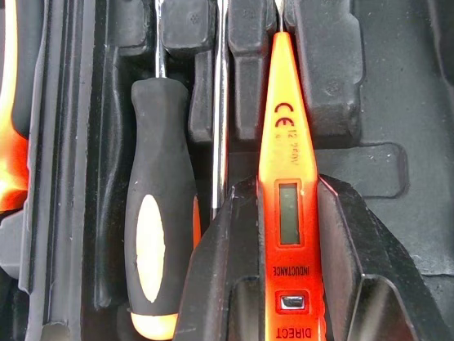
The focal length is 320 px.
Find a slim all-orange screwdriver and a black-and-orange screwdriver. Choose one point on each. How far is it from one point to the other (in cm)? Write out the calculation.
Slim all-orange screwdriver: pixel (286, 147), depth ≈ 9.3 cm
Black-and-orange screwdriver: pixel (159, 234), depth ≈ 9.4 cm
Gap in the image plane ≈ 4.5 cm
Depth gap = 9.4 − 9.3 = 0.1 cm
Distance = √(gap in the image plane² + depth gap²) = √(4.5² + 0.1²) = 4.5 cm
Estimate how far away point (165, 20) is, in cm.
10.8
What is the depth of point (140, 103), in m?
0.103
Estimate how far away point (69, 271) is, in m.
0.092
